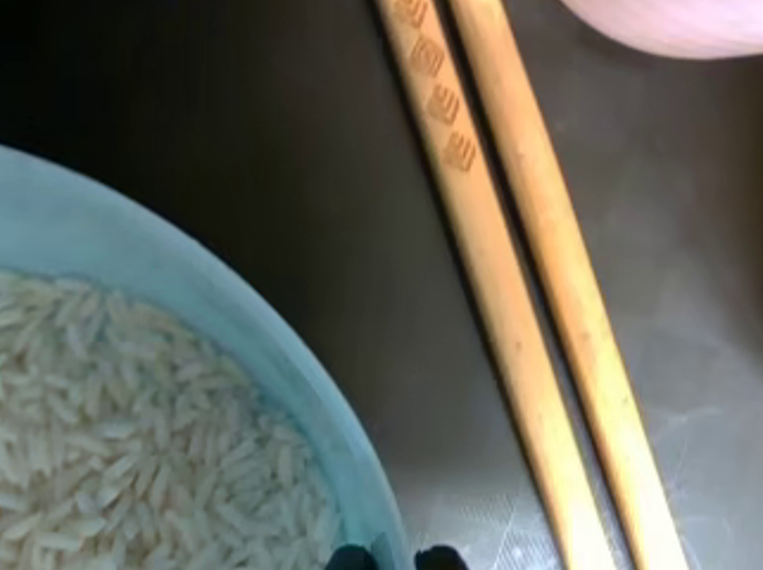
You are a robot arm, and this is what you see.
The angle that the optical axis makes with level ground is 83 deg.
